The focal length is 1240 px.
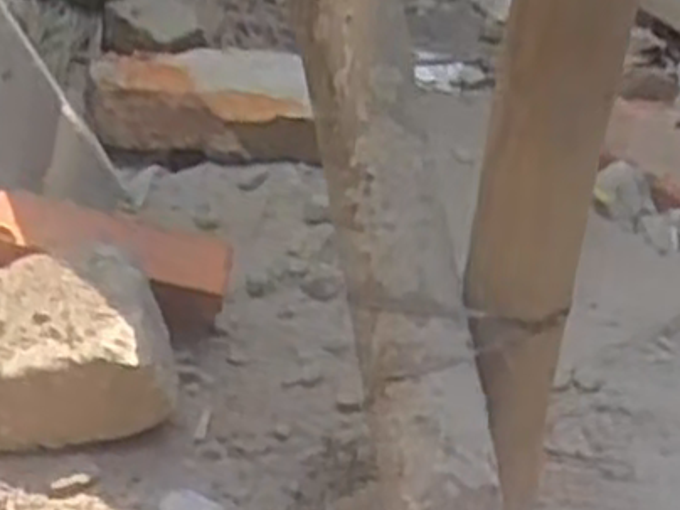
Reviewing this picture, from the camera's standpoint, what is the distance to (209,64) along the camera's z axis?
3.489 ft

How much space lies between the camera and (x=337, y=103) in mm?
613

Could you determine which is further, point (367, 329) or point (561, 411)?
point (561, 411)

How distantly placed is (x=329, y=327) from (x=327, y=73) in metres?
0.27

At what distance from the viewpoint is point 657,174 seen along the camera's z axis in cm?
105.0

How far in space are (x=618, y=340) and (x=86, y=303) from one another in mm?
367

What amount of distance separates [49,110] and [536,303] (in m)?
0.40

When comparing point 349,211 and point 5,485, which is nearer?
point 349,211

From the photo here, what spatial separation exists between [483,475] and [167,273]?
0.29m

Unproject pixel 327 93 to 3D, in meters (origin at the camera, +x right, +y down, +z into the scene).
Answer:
(-0.006, -0.080, 0.620)

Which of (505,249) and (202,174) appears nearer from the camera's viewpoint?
(505,249)

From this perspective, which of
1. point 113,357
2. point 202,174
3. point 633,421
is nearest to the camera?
point 113,357

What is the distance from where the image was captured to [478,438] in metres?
0.59

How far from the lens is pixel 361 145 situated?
602 mm

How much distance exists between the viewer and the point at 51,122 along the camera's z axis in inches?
33.26

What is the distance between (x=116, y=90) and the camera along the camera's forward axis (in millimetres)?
1052

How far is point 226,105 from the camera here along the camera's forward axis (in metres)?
1.03

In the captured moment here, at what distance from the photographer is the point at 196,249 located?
2.631ft

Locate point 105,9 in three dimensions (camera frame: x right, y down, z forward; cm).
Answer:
(-22.7, -23.7, 121.1)

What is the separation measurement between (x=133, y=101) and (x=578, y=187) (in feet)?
1.85

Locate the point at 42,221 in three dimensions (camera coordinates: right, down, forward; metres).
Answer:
(-0.184, -0.021, 0.774)

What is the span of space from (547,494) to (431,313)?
0.19 m

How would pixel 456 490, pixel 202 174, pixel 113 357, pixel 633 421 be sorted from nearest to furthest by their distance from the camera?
pixel 456 490, pixel 113 357, pixel 633 421, pixel 202 174
